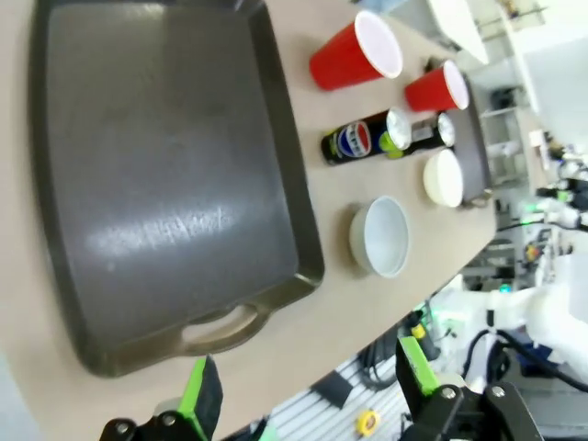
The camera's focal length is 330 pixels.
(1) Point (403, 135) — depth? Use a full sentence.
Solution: Point (403, 135) is at a depth of 37.6 centimeters.
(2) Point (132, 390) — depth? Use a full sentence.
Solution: Point (132, 390) is at a depth of 27.0 centimeters.
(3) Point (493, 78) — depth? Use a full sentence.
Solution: Point (493, 78) is at a depth of 356.6 centimeters.
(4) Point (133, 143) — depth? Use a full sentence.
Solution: Point (133, 143) is at a depth of 29.3 centimeters.
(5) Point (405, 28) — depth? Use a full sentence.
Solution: Point (405, 28) is at a depth of 65.8 centimeters.
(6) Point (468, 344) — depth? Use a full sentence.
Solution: Point (468, 344) is at a depth of 95.1 centimeters.
